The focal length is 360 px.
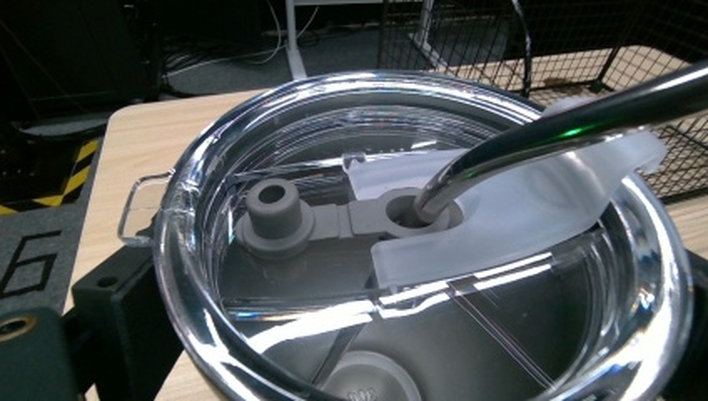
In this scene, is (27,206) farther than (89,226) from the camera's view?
Yes

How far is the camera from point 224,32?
1.749 metres

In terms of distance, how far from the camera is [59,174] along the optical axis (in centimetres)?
125.9

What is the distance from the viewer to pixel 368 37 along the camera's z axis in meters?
2.164

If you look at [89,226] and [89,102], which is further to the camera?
[89,102]

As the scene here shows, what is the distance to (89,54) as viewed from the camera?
133.4 centimetres

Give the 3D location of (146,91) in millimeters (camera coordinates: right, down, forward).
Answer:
(-852, -450, 1475)

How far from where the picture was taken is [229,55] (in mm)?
1944

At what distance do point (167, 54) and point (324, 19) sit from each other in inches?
36.36

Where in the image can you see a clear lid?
(276, 333)

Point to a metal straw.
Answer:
(576, 121)

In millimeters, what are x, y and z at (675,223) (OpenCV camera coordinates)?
(276, 19, 309)

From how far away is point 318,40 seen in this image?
6.893 ft

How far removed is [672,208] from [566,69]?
297mm

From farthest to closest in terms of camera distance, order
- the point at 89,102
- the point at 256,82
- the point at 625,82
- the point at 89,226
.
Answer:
the point at 256,82, the point at 89,102, the point at 625,82, the point at 89,226

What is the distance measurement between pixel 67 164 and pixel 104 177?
1.270m

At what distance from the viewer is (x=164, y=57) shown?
1848mm

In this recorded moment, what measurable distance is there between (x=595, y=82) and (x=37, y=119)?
1.837m

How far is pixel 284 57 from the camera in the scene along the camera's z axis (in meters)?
1.947
